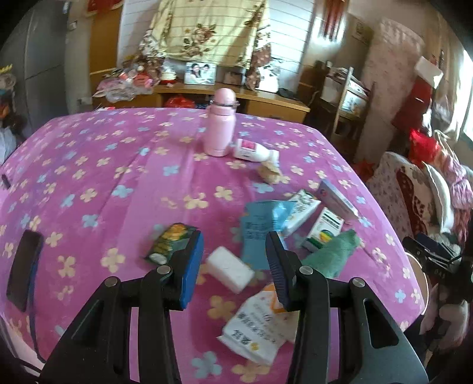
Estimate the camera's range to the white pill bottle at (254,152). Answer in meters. approximately 0.431 meters
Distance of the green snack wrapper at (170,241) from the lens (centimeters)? approximately 24.1 centimeters
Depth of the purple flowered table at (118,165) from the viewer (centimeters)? approximately 36.9 centimeters
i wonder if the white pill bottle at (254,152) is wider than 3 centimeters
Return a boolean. true
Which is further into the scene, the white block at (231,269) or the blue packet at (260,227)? the blue packet
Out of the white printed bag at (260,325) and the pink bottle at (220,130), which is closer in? the white printed bag
